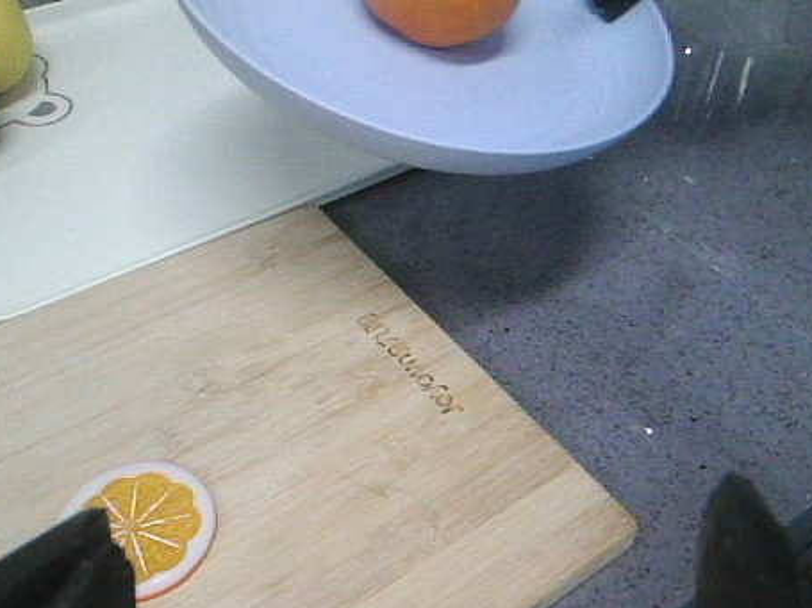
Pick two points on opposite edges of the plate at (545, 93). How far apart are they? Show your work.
Real size: about 17.4 cm
Edge pixels: (250, 87), (668, 87)
Size in pixels = 668 - 250 = 418 px
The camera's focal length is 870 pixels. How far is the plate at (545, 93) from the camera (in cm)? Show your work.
Depth = focal length * real size / size in pixels = 870 * 17.4 / 418 = 36.2 cm
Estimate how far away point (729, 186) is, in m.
0.507
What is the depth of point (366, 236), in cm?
46.4
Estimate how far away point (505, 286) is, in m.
0.443
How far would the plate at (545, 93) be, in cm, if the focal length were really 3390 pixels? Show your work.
Depth = focal length * real size / size in pixels = 3390 * 17.4 / 418 = 141.1 cm
